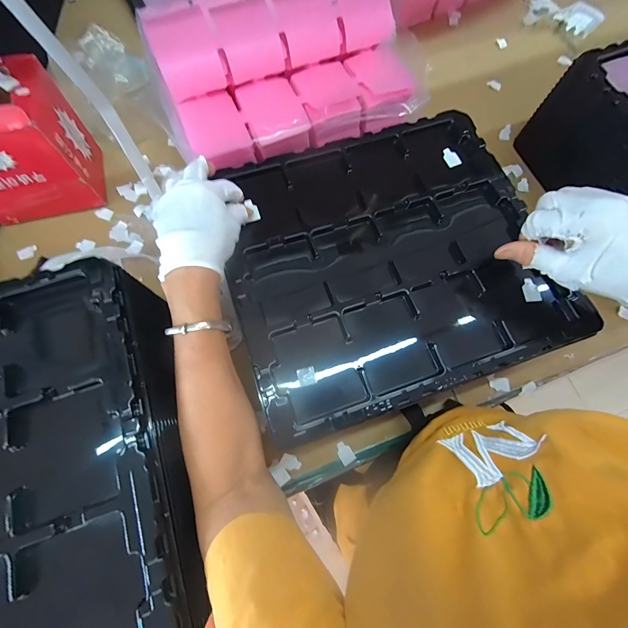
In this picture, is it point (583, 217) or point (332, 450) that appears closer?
point (583, 217)

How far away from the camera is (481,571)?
17.9 centimetres

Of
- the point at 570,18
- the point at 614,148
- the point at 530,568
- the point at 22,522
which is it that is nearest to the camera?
the point at 530,568

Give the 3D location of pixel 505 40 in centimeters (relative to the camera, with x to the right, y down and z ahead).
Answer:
(35.3, -50.5, 55.3)

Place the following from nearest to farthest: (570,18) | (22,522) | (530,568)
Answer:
(530,568) < (22,522) < (570,18)

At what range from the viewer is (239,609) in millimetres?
179

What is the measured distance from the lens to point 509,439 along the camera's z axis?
25.8 cm

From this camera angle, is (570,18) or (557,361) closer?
(557,361)

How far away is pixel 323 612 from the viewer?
6.88 inches

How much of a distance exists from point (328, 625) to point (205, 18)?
0.572m

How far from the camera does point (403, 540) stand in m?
0.220

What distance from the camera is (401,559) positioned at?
20.4 cm

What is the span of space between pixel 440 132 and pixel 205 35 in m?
0.318

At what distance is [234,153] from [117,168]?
26.0cm

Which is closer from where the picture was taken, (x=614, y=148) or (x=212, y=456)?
(x=212, y=456)

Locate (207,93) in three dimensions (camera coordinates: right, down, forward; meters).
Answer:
(-0.136, -0.281, 0.381)

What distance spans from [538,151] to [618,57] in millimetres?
124

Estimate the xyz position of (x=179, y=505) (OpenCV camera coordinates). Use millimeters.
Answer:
(-109, 155, 242)

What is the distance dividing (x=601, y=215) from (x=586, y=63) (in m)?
0.298

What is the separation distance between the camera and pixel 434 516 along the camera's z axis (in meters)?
0.228

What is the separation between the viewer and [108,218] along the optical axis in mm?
458

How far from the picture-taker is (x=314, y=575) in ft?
0.663

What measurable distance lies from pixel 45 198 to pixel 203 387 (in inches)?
15.89
